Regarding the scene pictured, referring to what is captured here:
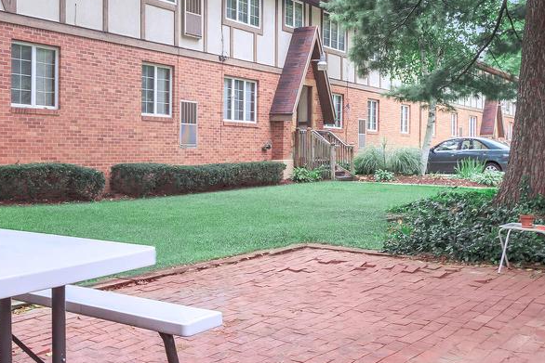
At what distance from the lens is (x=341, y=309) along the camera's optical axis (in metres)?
5.17

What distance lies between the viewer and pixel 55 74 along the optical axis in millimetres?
12238

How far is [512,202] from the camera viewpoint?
27.7 ft

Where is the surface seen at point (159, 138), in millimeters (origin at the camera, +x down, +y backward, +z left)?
(-1025, -14934, 2714)

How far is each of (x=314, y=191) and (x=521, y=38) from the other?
20.3 feet

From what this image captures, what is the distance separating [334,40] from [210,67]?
25.0 ft

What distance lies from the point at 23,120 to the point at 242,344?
8939 mm

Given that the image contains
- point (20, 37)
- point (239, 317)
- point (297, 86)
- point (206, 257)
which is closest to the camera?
point (239, 317)

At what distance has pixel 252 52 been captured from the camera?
1830 centimetres

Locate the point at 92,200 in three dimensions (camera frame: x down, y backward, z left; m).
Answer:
(0.39, -12.25, 3.57)

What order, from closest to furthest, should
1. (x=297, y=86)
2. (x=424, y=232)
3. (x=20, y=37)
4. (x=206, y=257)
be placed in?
1. (x=206, y=257)
2. (x=424, y=232)
3. (x=20, y=37)
4. (x=297, y=86)

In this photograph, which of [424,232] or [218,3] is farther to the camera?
[218,3]

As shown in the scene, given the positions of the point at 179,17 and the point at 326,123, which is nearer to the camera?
the point at 179,17

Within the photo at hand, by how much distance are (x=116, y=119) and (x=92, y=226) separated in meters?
5.56

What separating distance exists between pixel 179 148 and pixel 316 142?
6.02m

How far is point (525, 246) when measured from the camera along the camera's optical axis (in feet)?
24.1

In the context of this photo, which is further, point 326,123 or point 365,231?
point 326,123

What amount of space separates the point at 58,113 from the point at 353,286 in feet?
27.2

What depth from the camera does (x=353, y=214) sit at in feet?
36.7

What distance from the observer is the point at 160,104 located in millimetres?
15197

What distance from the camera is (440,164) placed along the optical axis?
77.2ft

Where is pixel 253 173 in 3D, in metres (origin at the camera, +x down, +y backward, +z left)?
(-0.23, -17.01, 0.55)

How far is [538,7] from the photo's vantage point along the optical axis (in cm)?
840
